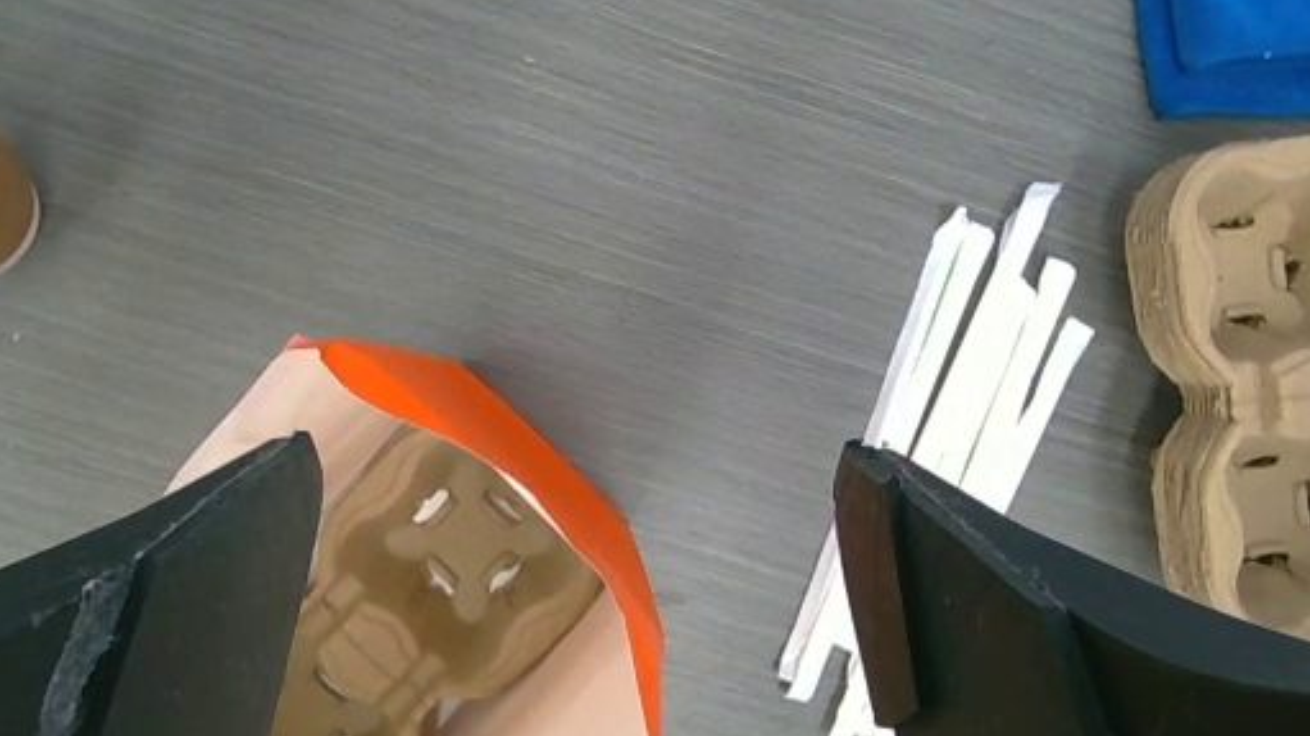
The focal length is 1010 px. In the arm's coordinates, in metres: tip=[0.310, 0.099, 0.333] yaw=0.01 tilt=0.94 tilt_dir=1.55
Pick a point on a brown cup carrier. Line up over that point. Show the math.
Brown cup carrier: pixel (1270, 250)
Going straight down, the gripper lands at: (556, 426)
Offset right in the image ≈ 0.322 m
Offset up in the image ≈ 0.083 m
Image right, in the arm's axes = (cos(yaw), sin(yaw)) = (cos(0.01), sin(0.01)) = (1.000, 0.010)
Image up, in the arm's axes = (-sin(yaw), cos(yaw)) = (-0.010, 1.000)
Move = offset right · image right + offset up · image up = 0.322 · (1.000, 0.010) + 0.083 · (-0.010, 1.000) = (0.321, 0.086) m
Target = tip + move = (0.310, 0.099) + (0.321, 0.086) = (0.631, 0.185) m
Length of the move = √(0.321² + 0.086²) = 0.332 m
Already lined up (within 0.02 m)? 0.332 ≥ 0.02, so no
